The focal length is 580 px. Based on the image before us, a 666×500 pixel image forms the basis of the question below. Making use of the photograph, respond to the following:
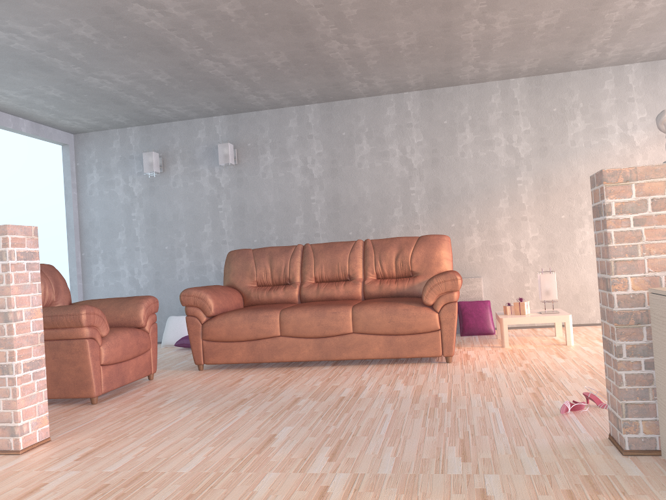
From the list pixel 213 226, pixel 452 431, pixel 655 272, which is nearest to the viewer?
pixel 655 272

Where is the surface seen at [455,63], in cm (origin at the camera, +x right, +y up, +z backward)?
(109, 166, -514)

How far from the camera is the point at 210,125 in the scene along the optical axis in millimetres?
6374

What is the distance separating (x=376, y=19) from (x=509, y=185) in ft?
7.85

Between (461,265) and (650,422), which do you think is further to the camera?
(461,265)

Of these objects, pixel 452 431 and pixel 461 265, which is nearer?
pixel 452 431

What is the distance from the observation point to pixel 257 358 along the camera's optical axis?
441 centimetres

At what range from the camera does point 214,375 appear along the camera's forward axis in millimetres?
4300

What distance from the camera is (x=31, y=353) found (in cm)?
275

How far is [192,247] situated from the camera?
21.0 feet

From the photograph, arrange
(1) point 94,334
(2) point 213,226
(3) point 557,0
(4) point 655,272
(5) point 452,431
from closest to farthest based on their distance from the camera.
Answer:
(4) point 655,272 → (5) point 452,431 → (1) point 94,334 → (3) point 557,0 → (2) point 213,226

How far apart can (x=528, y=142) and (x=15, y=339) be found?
478cm

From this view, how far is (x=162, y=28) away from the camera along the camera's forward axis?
3.99 meters

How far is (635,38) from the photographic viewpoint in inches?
190

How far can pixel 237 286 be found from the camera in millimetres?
5177

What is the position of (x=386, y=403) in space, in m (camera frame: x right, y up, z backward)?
(0.29, -0.83, -3.12)

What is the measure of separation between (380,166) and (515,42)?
5.94 ft

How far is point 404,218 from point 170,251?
8.64 feet

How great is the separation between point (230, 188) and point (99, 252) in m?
1.75

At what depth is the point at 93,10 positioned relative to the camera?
3.64 metres

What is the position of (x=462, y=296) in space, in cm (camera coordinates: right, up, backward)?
(127, -45, -563)

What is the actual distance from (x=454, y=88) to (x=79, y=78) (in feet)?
11.5

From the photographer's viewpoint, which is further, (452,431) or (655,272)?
(452,431)
